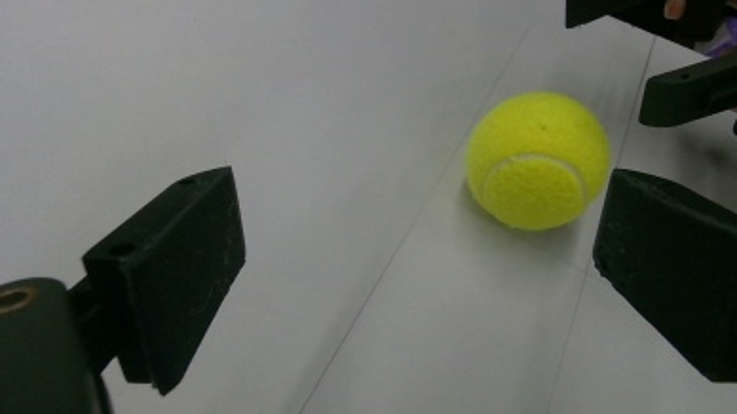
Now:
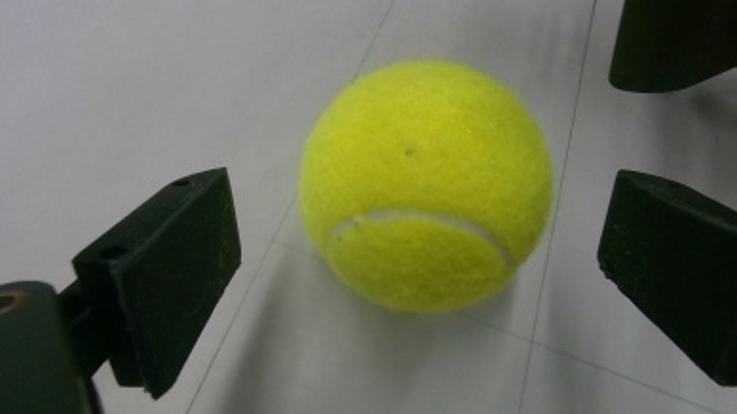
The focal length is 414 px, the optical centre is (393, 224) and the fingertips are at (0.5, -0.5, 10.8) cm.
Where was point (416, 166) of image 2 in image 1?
[546, 134]
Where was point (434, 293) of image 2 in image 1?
[544, 203]
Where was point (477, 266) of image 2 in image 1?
[569, 189]
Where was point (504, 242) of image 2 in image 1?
[584, 179]
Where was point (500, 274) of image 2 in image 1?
[579, 200]
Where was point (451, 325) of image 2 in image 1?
[532, 254]
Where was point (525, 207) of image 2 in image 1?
[596, 163]
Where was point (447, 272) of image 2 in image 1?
[553, 190]
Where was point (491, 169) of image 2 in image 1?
[582, 141]
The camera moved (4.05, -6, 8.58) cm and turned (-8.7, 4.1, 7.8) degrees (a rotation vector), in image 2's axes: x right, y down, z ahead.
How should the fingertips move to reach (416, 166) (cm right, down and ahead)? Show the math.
Match in image 1: (546, 134)
Lens distortion: small
With the camera's turn undone = (546, 134) rotated by (8.7, -4.1, -7.8) degrees = (502, 50)
Parallax in y = 50 − 166 = -116 px
Pixels from centre = 50 − 224 = -174 px
Depth = (focal length × move down − pixels from centre × move ahead) ÷ parallax = (414 × (-6) − (-174) × 8.58) ÷ (-116) = (-2484 − (-1492.92)) ÷ (-116) = -991.08 ÷ (-116) = 8.5 cm
Right of the camera = (x − centre x) × depth ÷ focal length = (416 − 393) × 8.5 ÷ 414 = 0.5 cm
Down from the camera = (y − centre y) × depth ÷ focal length = (166 − 224) × 8.5 ÷ 414 = -1.2 cm
From the fingertips = (right, down, depth) − fingertips = (0.5, -1.2, 8.5) − (0.5, -0.5, 10.8) = (0.0, -0.7, -2.3) cm
Would closing now pinch that exact spot? maybe
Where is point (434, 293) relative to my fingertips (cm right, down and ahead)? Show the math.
Match in image 1: (544, 203)
Lens distortion: small
With the camera's turn undone = (544, 203) rotated by (8.7, -4.1, -7.8) degrees = (506, 122)
Parallax in y = 122 − 293 = -171 px
Pixels from centre = 122 − 224 = -102 px
Depth = (focal length × move down − pixels from centre × move ahead) ÷ parallax = (414 × (-6) − (-102) × 8.58) ÷ (-171) = (-2484 − (-875.16)) ÷ (-171) = -1608.84 ÷ (-171) = 9.4 cm
Right of the camera = (x − centre x) × depth ÷ focal length = (434 − 393) × 9.4 ÷ 414 = 0.9 cm
Down from the camera = (y − centre y) × depth ÷ focal length = (293 − 224) × 9.4 ÷ 414 = 1.6 cm
From the fingertips = (right, down, depth) − fingertips = (0.9, 1.6, 9.4) − (0.5, -0.5, 10.8) = (0.4, 2.1, -1.4) cm
Would closing now pinch that exact spot? maybe
